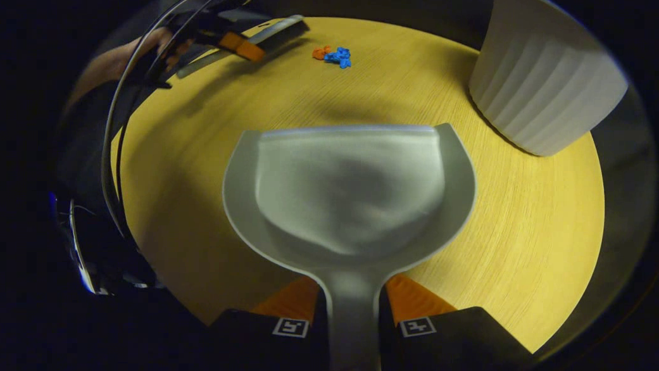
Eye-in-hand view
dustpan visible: yes
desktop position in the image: column 186, row 157
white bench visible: no
